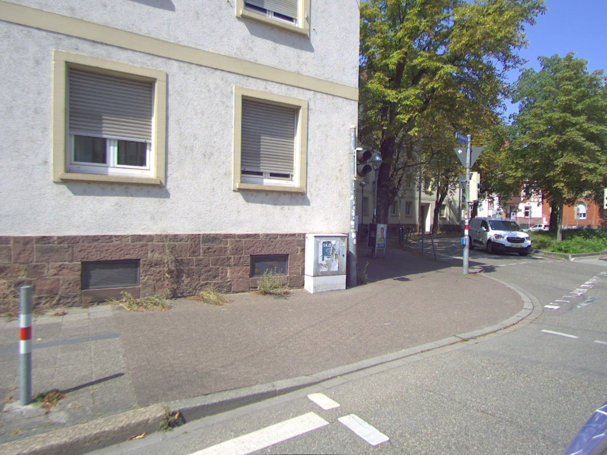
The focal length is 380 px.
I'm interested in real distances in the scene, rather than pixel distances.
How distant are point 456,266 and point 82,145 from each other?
11.4 meters

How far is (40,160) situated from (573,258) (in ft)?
63.1

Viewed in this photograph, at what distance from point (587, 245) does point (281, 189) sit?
724 inches

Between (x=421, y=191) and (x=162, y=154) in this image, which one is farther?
(x=421, y=191)

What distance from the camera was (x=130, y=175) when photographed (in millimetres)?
5860

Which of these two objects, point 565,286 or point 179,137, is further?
point 565,286

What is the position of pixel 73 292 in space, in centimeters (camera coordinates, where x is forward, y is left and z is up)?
(552, 335, -92)

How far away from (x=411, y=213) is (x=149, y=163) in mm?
39600

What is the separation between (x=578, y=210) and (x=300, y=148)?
201 feet

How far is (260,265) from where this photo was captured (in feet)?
23.4

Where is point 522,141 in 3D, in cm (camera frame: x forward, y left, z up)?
(2647, -1546, 585)

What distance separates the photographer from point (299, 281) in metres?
7.45

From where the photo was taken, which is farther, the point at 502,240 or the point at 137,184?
the point at 502,240

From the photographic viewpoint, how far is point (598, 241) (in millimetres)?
18552

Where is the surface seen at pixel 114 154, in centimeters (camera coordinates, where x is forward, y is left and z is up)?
(596, 299, 111)

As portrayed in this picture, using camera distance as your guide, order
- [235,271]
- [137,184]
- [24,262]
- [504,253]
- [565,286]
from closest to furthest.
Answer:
[24,262] < [137,184] < [235,271] < [565,286] < [504,253]

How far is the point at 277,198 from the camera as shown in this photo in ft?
23.7

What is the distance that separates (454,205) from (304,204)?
145 ft

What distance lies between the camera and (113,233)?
578 centimetres

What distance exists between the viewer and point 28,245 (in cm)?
524

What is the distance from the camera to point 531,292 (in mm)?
8728

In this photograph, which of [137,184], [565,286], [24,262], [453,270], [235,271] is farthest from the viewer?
[453,270]

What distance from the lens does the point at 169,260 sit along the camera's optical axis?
6.18 metres
